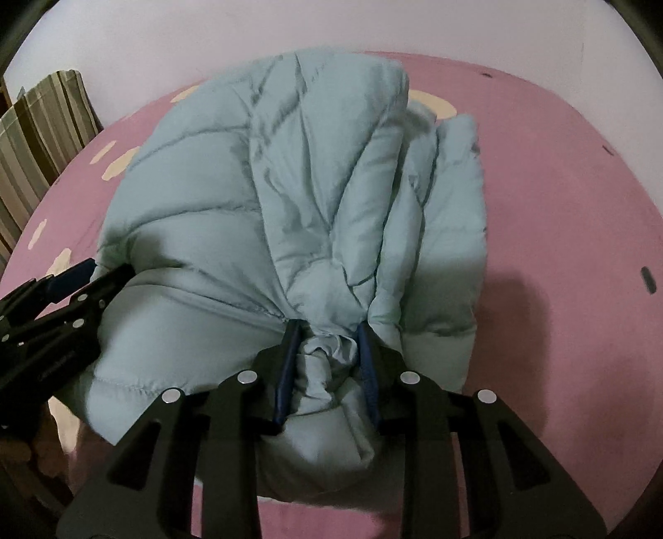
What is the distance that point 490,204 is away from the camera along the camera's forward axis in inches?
7.09

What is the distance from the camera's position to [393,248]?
11.4 cm

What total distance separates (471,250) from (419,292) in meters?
0.035

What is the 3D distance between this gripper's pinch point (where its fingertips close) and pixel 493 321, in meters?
0.097

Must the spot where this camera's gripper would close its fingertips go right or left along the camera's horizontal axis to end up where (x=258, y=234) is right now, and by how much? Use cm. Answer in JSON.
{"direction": "left", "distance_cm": 3.6}

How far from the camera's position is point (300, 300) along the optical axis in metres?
0.114

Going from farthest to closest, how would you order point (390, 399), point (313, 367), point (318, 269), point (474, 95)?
point (474, 95)
point (318, 269)
point (313, 367)
point (390, 399)

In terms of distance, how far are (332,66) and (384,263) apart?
0.119 m

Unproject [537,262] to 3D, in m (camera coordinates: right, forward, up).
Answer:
(0.155, 0.147, 0.006)

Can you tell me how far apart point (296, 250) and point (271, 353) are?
4.9cm

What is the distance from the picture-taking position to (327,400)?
0.083 m

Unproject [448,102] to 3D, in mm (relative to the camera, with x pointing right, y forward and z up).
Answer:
(177, 297, 254)

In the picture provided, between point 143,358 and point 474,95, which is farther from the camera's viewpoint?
point 474,95

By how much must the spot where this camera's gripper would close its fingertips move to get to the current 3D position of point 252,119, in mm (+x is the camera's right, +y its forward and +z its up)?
(-48, 0, 127)

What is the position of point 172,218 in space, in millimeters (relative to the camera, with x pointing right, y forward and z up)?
(-89, 123, 29)

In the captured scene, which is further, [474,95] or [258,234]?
[474,95]

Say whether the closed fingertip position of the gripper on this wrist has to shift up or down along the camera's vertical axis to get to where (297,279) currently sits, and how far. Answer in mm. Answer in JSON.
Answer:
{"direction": "up", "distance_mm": 33}

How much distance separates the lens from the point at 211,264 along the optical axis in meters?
0.112

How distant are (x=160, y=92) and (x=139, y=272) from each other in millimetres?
957

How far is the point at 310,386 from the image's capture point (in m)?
0.088

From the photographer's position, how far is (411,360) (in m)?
0.108

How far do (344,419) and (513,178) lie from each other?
0.259 m

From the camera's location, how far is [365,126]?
11.0 cm

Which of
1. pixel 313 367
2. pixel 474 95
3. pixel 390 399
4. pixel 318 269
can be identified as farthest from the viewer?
pixel 474 95

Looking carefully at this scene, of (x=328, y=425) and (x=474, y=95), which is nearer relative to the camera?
(x=328, y=425)

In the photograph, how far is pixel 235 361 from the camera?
0.099 m

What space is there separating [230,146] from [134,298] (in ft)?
0.325
